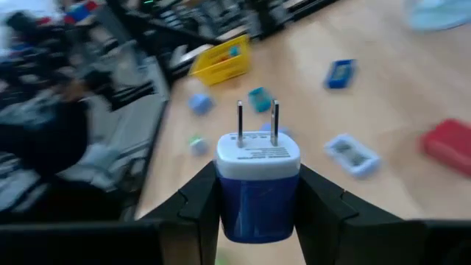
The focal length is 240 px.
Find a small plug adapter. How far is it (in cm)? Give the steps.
Pixel: (257, 183)
Opposite edges: (216, 171), (299, 171)
Size in the image = 299 − 216 = 83 px
Actual size ≈ 2.9 cm
Depth = focal length × actual size / size in the image = 240 × 2.9 / 83 = 8.4 cm
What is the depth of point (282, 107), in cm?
46.0
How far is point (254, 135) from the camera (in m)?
0.100
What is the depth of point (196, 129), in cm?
54.7
